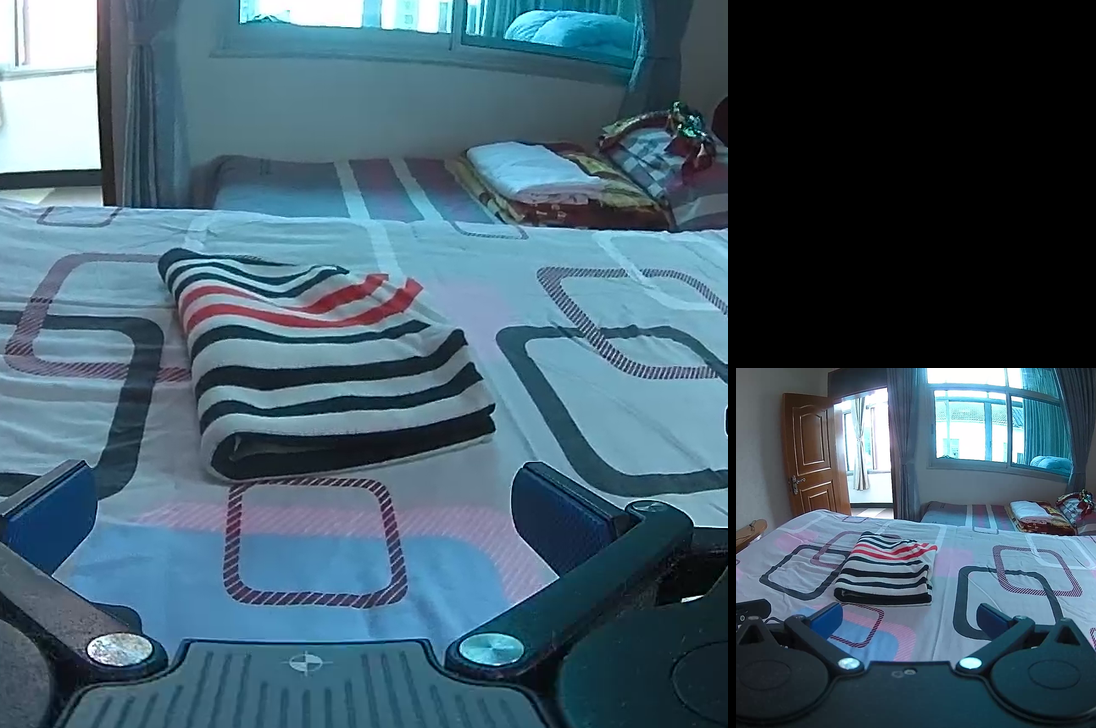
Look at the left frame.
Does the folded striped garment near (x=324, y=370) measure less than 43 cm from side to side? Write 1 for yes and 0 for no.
1
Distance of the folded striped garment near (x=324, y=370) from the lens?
466 mm.
